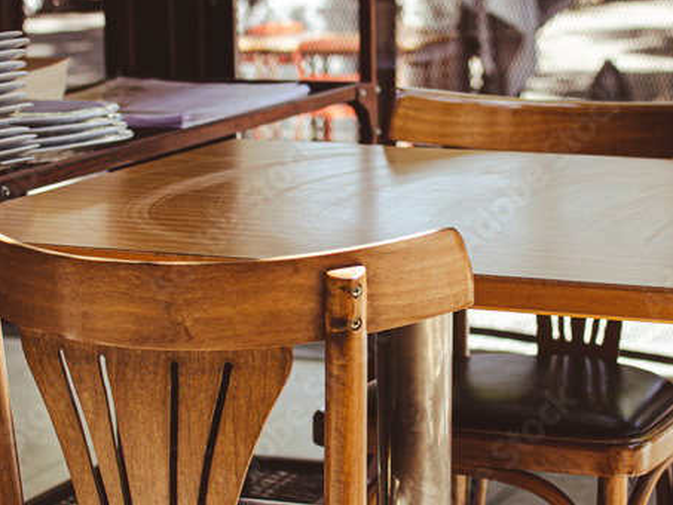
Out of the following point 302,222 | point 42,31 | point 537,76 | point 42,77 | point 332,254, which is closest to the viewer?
point 332,254

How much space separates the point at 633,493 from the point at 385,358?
0.47 metres

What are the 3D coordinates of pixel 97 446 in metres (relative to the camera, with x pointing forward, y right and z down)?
(1.43, -0.21, 0.17)

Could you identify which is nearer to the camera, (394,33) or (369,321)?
(369,321)

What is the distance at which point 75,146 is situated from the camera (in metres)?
2.19

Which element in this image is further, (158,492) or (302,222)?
(302,222)

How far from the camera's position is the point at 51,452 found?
376cm

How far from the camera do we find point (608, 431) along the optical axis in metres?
2.04

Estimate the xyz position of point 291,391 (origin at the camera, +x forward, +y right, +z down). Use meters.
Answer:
(3.74, -0.10, 0.33)

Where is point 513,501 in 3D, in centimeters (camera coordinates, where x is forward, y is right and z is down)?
(324, 36, 51)

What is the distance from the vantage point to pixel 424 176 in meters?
2.15

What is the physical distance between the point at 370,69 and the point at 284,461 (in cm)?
96

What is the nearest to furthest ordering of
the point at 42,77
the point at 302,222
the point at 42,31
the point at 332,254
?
the point at 332,254
the point at 302,222
the point at 42,77
the point at 42,31

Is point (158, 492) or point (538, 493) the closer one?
point (158, 492)

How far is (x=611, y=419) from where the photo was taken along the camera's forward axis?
2.06 m

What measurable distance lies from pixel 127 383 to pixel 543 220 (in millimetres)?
624

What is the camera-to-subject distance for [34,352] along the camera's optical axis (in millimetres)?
1449

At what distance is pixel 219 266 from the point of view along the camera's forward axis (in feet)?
4.31

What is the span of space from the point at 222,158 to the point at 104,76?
1.11 m

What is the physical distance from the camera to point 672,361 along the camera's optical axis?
10.4ft

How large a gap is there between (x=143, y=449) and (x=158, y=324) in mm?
132

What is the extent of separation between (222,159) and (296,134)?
1.02m

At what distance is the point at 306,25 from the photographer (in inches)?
127
